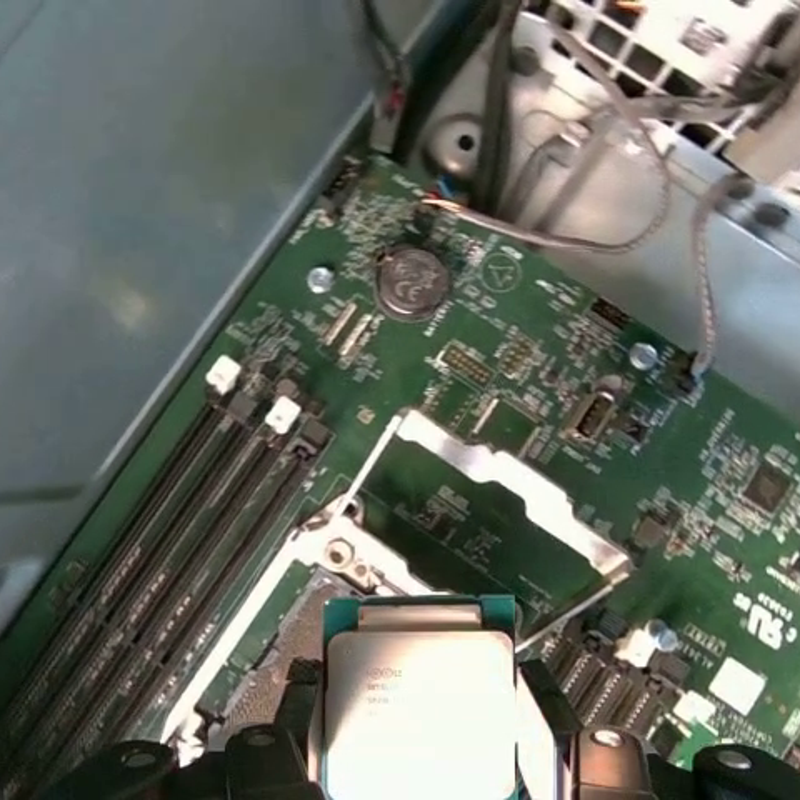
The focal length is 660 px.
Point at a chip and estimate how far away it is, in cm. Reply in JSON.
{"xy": [769, 487], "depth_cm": 19.5}
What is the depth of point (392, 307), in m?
0.196
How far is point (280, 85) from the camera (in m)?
0.150
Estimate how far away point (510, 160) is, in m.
0.223
